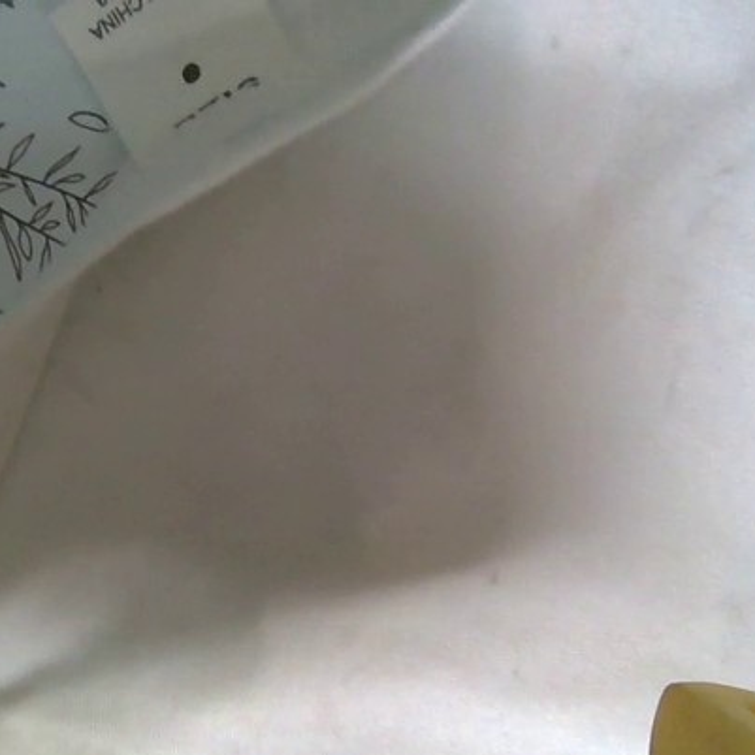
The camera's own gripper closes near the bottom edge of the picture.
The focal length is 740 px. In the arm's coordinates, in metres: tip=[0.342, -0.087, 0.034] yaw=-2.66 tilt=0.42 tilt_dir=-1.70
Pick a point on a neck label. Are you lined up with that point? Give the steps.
Neck label: pixel (174, 68)
Going straight down, the gripper lands at: (257, 663)
Offset right in the picture ≈ -0.011 m
Offset up in the picture ≈ 0.086 m
Picture right, in the arm's axes = (cos(yaw), sin(yaw)) = (cos(-2.66), sin(-2.66)) = (-0.886, -0.463)
Picture up, in the arm's axes = (-sin(yaw), cos(yaw)) = (0.463, -0.886)
Move = offset right * picture right + offset up * picture up = -0.011 * (-0.886, -0.463) + 0.086 * (0.463, -0.886) = (0.050, -0.071) m
Target = tip + move = (0.342, -0.087) + (0.050, -0.071) = (0.392, -0.158) m
Length of the move = sqrt(0.050^2 + (-0.071)^2) = 0.087 m
Lined up (within 0.02 m)? 0.087 >= 0.02, so no
